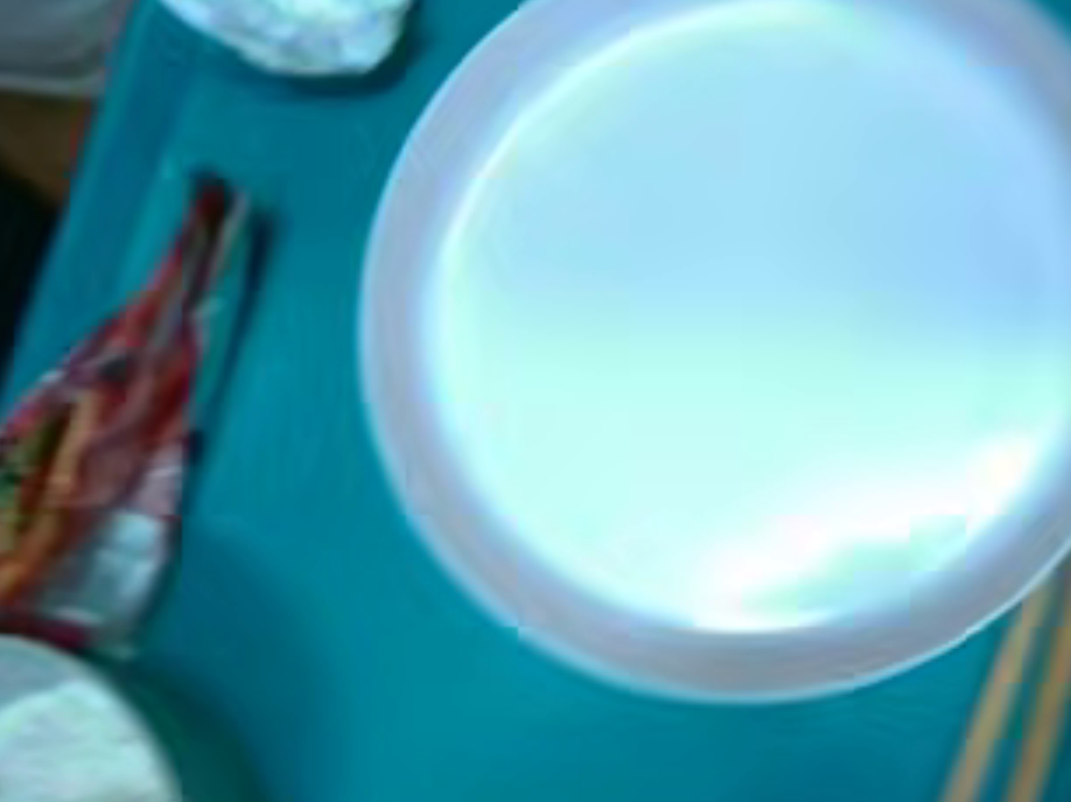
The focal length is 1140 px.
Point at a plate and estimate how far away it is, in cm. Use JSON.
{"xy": [761, 299], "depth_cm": 28.4}
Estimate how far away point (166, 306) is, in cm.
29.5
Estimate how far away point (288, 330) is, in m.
0.315
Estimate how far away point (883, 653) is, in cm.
25.7
